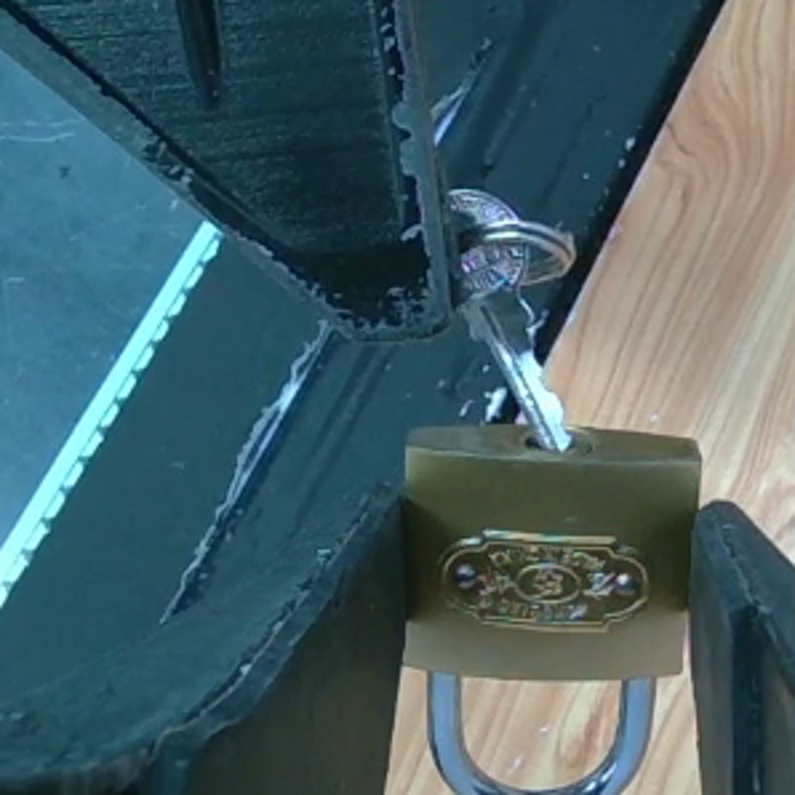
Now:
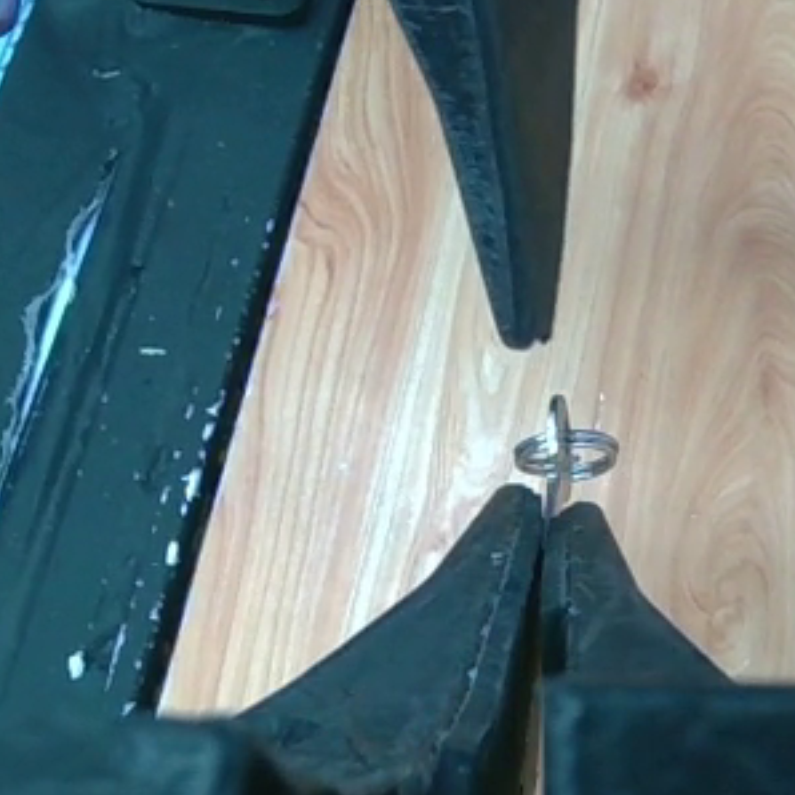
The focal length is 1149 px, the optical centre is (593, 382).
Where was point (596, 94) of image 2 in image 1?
out of view
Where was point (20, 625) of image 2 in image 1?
[301, 507]
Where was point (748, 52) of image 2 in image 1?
out of view
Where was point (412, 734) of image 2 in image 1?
on the gripper
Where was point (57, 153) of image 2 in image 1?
[433, 36]
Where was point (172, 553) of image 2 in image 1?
hidden
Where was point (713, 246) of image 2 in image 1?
out of view
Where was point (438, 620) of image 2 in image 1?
on the gripper
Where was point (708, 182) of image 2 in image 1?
out of view
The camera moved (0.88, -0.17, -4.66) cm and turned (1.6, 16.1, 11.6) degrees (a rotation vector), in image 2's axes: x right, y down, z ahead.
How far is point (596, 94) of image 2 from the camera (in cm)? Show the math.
Match in image 1: out of view, so can't triangulate
Estimated depth: about 42.6 cm
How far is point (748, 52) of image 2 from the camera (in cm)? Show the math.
Match in image 1: out of view, so can't triangulate
Estimated depth: about 43.2 cm
